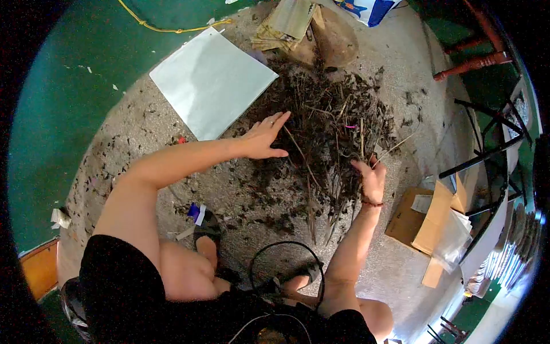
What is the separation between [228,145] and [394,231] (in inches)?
30.26

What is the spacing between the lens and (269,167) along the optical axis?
54.6cm

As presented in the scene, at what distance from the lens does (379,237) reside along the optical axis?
2.084 feet

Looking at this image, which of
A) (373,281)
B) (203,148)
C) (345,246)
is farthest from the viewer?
(373,281)

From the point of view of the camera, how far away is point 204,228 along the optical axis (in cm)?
51.7

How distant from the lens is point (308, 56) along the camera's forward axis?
49.1cm

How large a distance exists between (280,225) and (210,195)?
0.24 meters

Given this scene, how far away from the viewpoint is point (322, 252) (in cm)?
59.9

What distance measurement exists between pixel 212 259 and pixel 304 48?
30.12 inches

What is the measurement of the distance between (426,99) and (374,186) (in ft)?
2.77

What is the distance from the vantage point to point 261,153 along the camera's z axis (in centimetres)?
38.2

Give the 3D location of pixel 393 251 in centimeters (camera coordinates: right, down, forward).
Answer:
(55.3, 35.0, 66.3)

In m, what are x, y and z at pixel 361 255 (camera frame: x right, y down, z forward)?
(0.182, 0.168, 0.326)

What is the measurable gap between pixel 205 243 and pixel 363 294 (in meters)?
0.76

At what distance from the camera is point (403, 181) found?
0.65 metres

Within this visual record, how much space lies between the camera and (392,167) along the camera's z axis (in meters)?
0.64

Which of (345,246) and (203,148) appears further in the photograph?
(345,246)

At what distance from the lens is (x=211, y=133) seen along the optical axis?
48.5 cm

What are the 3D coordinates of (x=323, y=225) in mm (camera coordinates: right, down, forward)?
(154, 160, 577)

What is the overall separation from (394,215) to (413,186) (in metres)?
0.19

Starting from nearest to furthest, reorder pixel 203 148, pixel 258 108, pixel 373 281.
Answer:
pixel 203 148 → pixel 258 108 → pixel 373 281

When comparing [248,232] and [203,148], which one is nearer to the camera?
[203,148]
